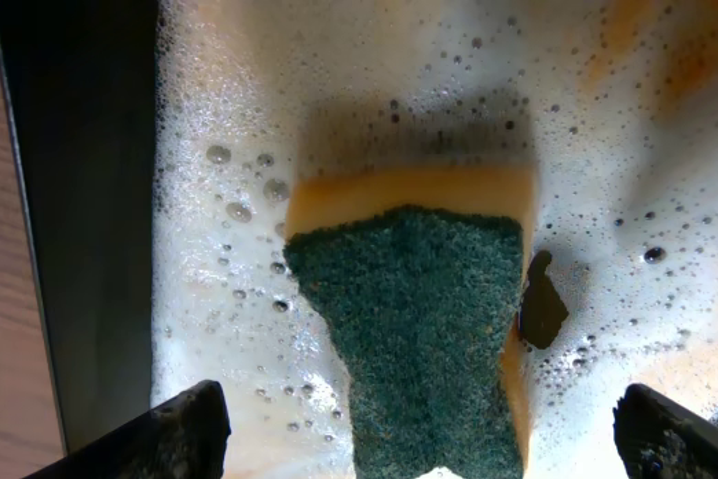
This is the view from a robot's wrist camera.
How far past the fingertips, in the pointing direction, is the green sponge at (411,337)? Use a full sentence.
The gripper's remaining advance to be level with the green sponge at (411,337) is 0.3 in.
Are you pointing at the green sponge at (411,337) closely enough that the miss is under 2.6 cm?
Yes.
